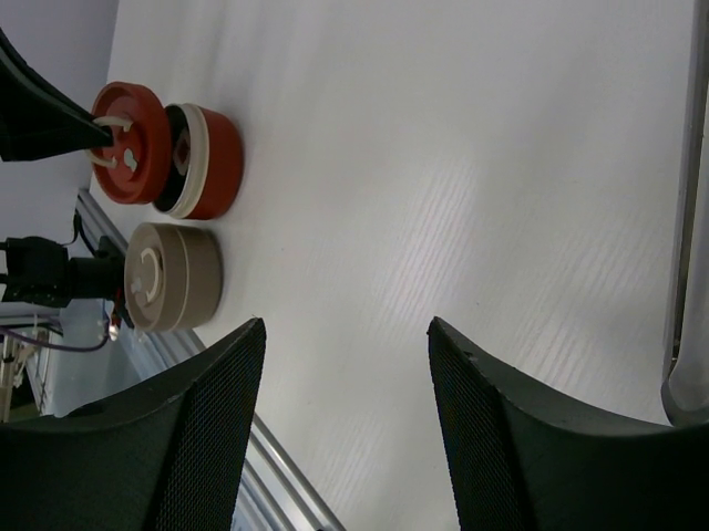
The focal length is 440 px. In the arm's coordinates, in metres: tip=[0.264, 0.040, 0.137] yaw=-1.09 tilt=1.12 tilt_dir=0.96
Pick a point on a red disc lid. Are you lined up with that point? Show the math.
Red disc lid: pixel (131, 177)
Spot straight below the gripper: (502, 314)
Error right in the image ≈ -0.320 m
Error up in the image ≈ 0.118 m
Image right, in the arm's axes = (cos(yaw), sin(yaw)) = (cos(-1.09), sin(-1.09)) = (0.462, -0.887)
Image up, in the arm's axes = (-sin(yaw), cos(yaw)) = (0.887, 0.462)
Move = error right × image right + error up × image up = -0.320 × (0.462, -0.887) + 0.118 × (0.887, 0.462) = (-0.043, 0.338) m
Goal = tip + move = (0.264, 0.040) + (-0.043, 0.338) = (0.221, 0.378) m
Distance to move = √((-0.043)² + 0.338²) = 0.341 m
Lined up (within 0.02 m)? 0.341 ≥ 0.02, so no
